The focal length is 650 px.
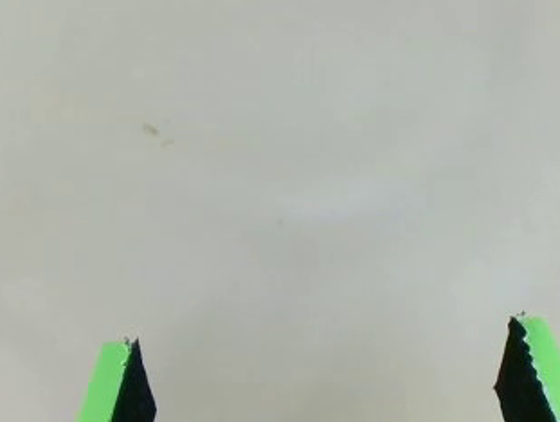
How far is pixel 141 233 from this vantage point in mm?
374

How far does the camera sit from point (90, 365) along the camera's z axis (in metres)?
0.367

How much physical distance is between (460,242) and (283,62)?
14.8 cm

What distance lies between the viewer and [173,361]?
0.366m

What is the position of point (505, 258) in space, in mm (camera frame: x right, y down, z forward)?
(130, 28, 363)

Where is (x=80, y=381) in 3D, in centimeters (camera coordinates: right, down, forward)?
(-11.8, 10.1, 36.7)

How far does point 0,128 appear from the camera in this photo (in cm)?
38.4

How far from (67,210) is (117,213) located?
0.105ft

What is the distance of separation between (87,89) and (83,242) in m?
0.093

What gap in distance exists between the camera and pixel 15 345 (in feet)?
1.215

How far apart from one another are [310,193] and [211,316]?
0.090 meters

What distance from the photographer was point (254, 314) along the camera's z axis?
1.202 feet

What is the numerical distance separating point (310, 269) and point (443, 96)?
0.128 m

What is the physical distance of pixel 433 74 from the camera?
375mm

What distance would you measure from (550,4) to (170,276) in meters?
0.289

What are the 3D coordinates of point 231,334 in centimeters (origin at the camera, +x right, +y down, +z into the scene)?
(-2.8, 7.0, 36.6)

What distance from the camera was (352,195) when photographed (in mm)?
371

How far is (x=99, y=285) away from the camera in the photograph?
372mm
